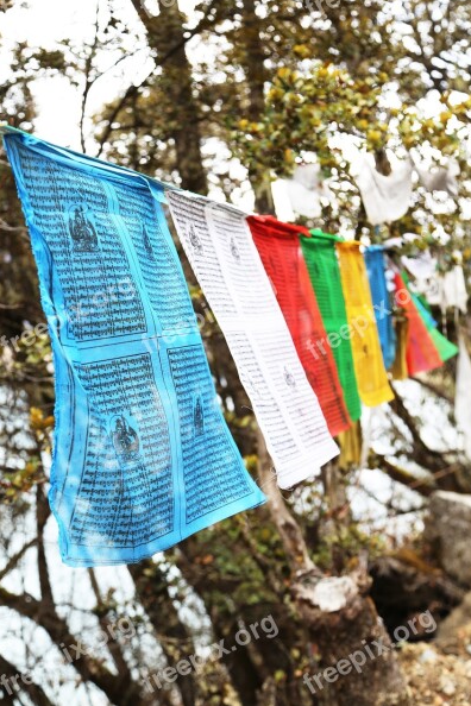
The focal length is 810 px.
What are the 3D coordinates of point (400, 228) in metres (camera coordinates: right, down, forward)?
(0.97, -0.73, 4.75)

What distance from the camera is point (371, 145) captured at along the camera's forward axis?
415 cm

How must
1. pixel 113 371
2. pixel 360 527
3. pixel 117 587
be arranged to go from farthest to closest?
pixel 360 527 > pixel 117 587 > pixel 113 371

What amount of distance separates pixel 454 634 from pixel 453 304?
7.61 ft

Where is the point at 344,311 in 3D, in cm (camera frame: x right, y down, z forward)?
(51, -19, 380)

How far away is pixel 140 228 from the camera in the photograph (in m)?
2.23

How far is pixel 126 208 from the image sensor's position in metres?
2.17

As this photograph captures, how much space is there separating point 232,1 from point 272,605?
12.6ft

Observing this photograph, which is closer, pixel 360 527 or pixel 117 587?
pixel 117 587

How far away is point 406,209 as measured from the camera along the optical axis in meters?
4.29

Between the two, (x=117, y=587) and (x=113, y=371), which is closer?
(x=113, y=371)

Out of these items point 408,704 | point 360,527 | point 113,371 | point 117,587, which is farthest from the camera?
point 360,527

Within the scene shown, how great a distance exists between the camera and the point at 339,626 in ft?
13.3

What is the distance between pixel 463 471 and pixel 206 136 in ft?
15.3

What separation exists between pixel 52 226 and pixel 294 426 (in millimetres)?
1156

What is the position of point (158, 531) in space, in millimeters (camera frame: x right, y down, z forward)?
(-191, 445, 2013)

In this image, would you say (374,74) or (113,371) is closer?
(113,371)

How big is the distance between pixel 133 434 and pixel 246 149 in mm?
2684

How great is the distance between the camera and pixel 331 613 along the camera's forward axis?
3990mm

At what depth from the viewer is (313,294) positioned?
3.43 metres

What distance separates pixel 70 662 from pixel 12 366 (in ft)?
7.10

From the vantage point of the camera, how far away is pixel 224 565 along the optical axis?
534 centimetres

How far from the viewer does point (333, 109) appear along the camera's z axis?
412 centimetres
